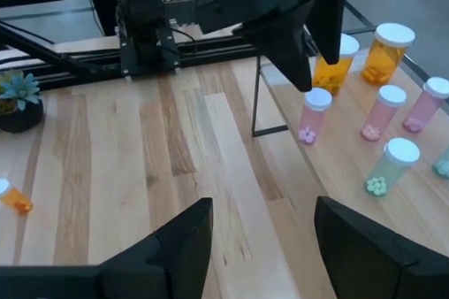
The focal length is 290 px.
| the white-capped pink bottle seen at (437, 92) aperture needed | 2 centimeters. |
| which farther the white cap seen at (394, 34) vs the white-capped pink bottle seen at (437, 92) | The white cap. |
